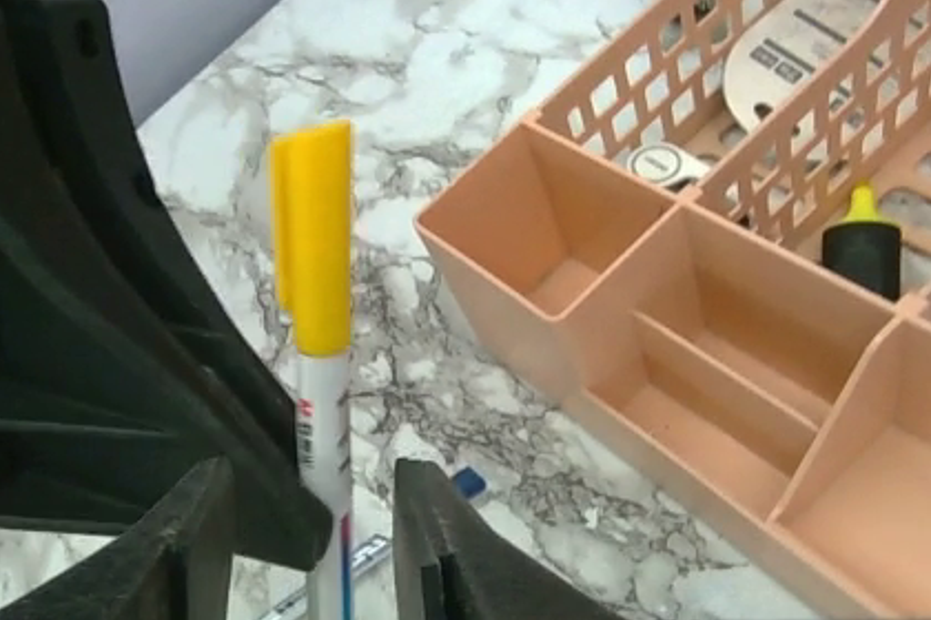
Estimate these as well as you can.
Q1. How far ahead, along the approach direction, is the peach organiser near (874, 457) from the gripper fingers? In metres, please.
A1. 0.076 m.

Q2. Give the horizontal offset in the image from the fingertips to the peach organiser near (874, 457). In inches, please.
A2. Right 7.1 in.

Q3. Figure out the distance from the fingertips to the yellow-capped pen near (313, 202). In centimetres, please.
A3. 4.6 cm.

